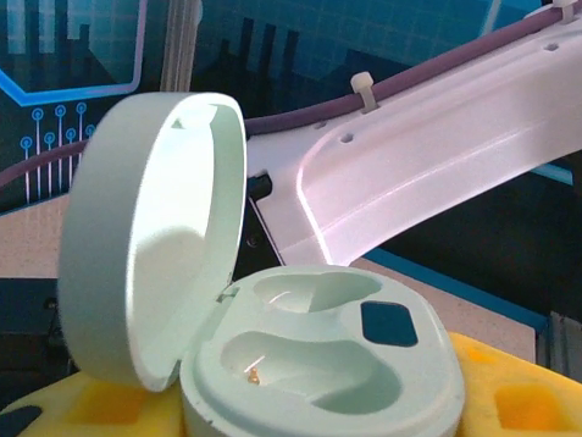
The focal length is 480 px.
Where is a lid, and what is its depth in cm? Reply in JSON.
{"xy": [114, 245], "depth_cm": 5.1}
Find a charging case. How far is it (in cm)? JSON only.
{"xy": [317, 371], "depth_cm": 6.9}
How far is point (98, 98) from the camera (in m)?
0.75
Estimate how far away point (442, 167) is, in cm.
18.9
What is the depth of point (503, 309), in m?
0.72
